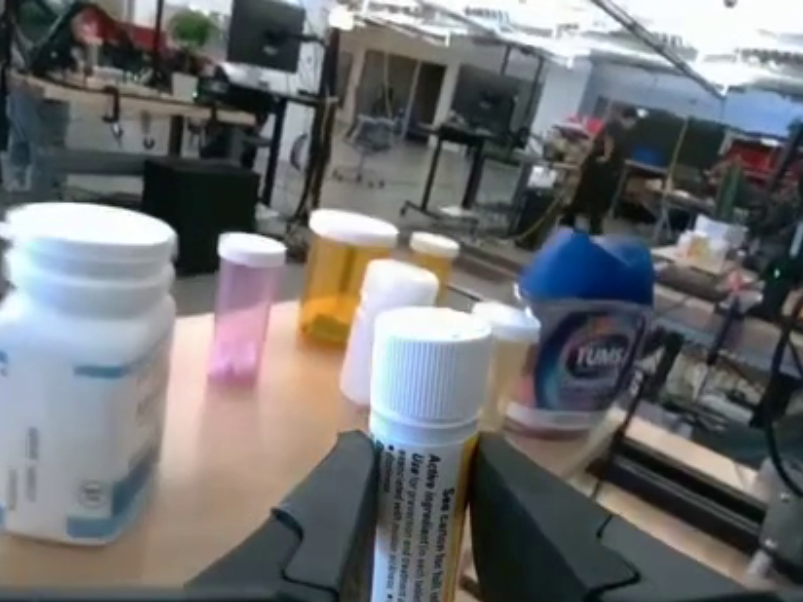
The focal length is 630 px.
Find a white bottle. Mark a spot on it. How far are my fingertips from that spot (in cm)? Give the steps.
Where the fingertips would meet: pixel (432, 466), depth ~ 11.0 cm
White bottle: pixel (82, 322), depth ~ 14.6 cm
Ahead = object depth - fingertip depth = 14.6 - 11.0 = 3.6 cm
Right of the fingertips ~ -7.8 cm
Down from the fingertips ~ -2.7 cm
Straight-line distance = sqrt(ahead**2 + right**2 + down**2) = sqrt(3.6**2 + (-7.8)**2 + (-2.7)**2) = 9.0 cm
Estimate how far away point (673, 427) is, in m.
1.887
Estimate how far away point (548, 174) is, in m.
4.937
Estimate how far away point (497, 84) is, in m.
4.926
